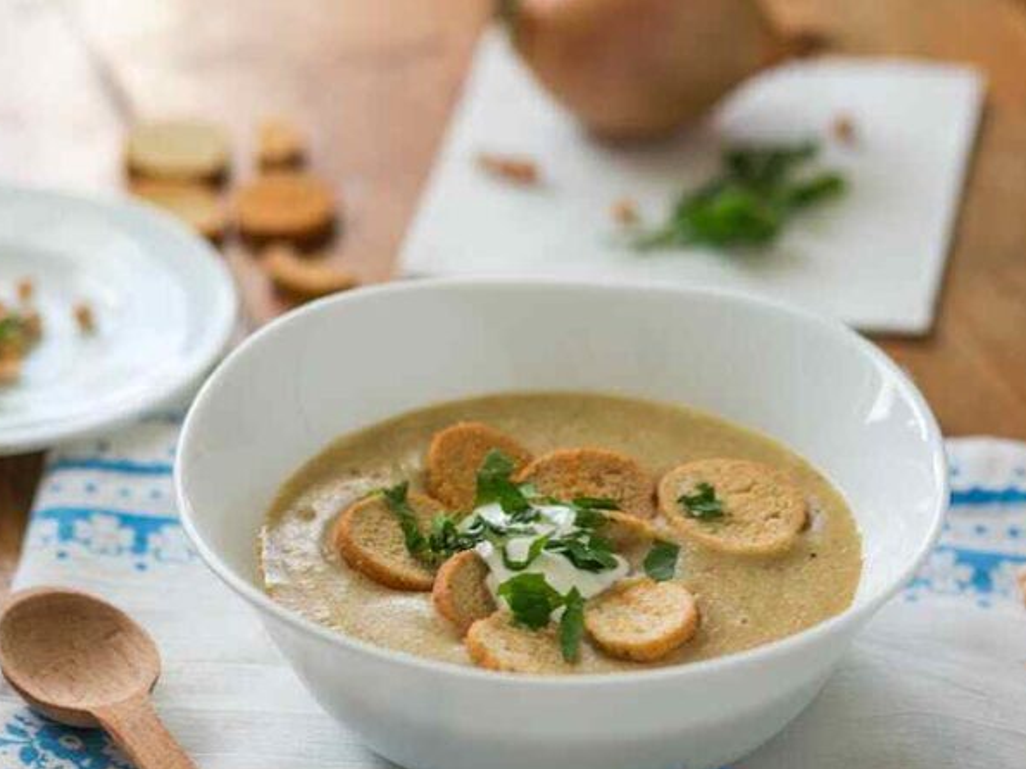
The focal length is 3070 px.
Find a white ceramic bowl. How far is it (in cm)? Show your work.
Location: (559, 354)
Opposite edges: (178, 492), (940, 518)
Span in pixels = √((940 - 178)² + (518 - 492)²) = 762 px
Real span ≈ 16.5 cm
Distance = focal length · real span / span in pixels = 3070 · 16.5 / 762 = 66.5 cm
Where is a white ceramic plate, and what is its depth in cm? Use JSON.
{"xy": [16, 235], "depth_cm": 81.9}
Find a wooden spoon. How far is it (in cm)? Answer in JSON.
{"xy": [114, 697], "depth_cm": 64.7}
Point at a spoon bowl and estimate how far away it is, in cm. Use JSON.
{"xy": [73, 654], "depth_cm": 66.1}
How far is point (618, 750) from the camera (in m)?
0.604
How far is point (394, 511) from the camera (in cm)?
65.5
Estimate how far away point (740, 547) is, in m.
0.650
